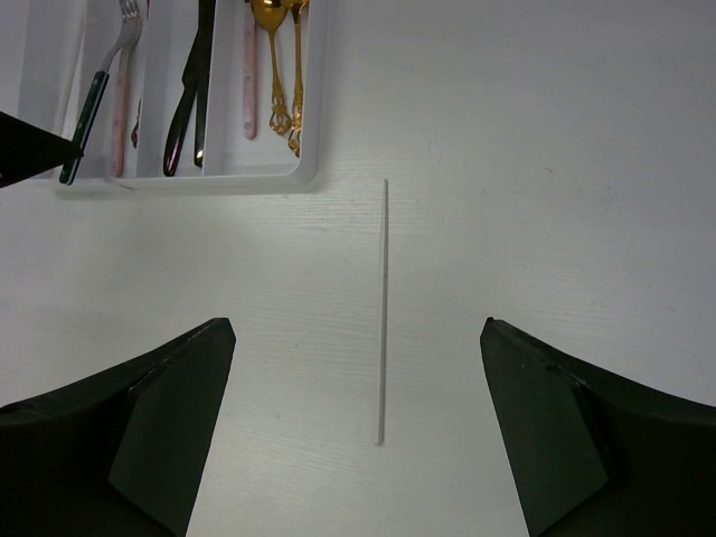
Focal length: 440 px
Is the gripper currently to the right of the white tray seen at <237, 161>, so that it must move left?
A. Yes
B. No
A

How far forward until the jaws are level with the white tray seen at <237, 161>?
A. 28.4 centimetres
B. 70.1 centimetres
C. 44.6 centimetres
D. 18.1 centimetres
A

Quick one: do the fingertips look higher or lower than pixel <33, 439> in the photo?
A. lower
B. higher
B

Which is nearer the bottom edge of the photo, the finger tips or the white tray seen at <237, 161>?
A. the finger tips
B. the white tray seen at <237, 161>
A

